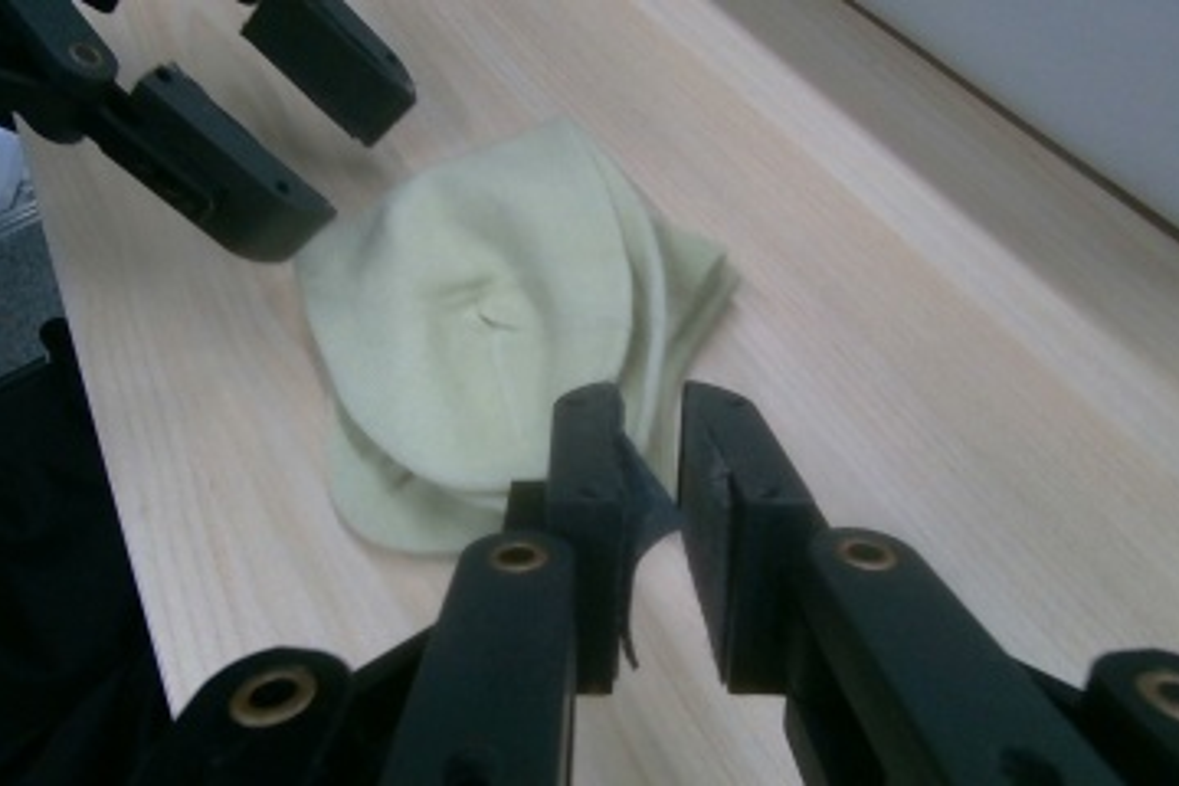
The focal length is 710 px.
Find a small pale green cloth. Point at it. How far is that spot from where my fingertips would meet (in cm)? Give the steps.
Where the fingertips would meet: pixel (638, 434), depth ~ 11.2 cm
Small pale green cloth: pixel (509, 286), depth ~ 16.0 cm
Ahead = object depth - fingertip depth = 16.0 - 11.2 = 4.8 cm
Right of the fingertips ~ -2.5 cm
Down from the fingertips ~ -3.0 cm
Straight-line distance = sqrt(ahead**2 + right**2 + down**2) = sqrt(4.8**2 + (-2.5)**2 + (-3.0)**2) = 6.2 cm
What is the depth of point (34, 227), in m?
1.14
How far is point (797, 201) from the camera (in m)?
0.18
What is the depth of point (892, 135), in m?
0.19
